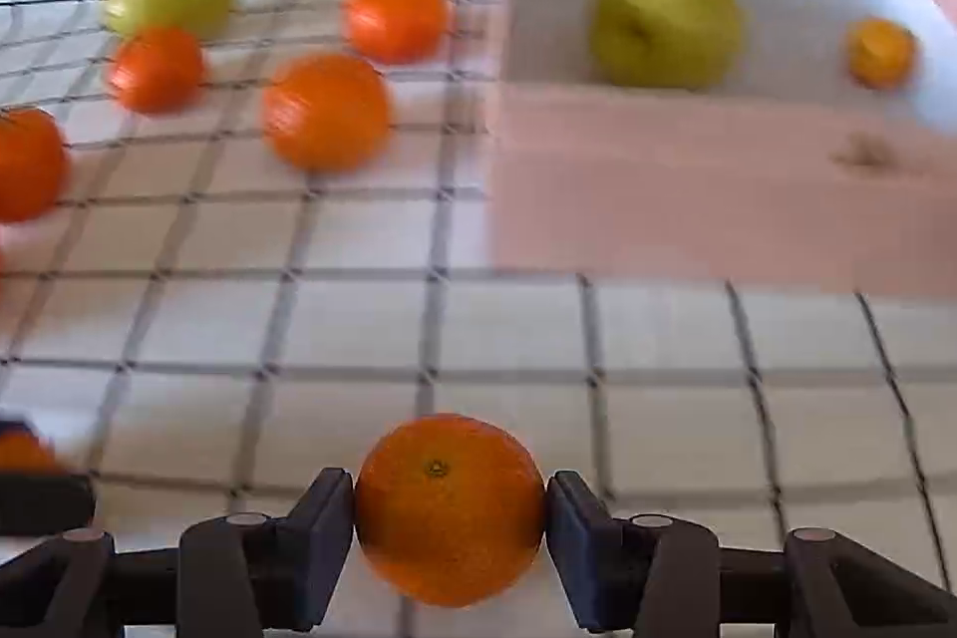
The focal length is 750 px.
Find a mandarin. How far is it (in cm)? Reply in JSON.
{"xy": [449, 509], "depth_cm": 12.2}
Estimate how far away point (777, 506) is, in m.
0.18
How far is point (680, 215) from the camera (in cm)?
20.9
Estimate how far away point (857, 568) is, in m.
0.07
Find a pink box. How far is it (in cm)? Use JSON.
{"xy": [768, 228], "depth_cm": 20.8}
